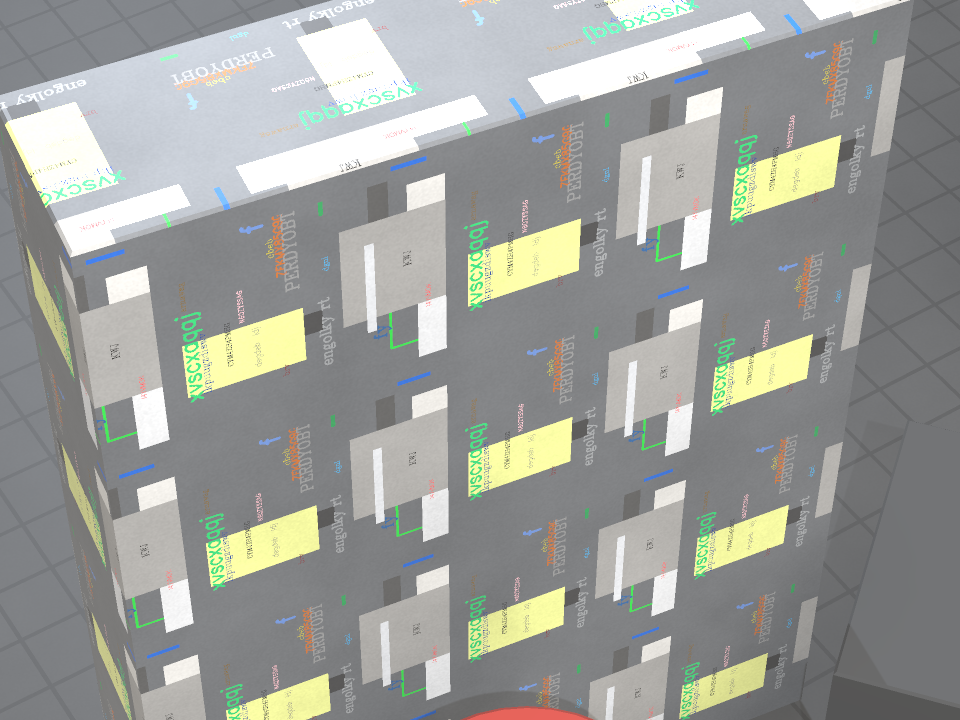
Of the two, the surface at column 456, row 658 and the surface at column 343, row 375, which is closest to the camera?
surface at column 343, row 375
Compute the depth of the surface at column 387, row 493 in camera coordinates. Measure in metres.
0.65
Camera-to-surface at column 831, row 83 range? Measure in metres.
0.61
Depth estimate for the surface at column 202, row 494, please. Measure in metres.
0.62
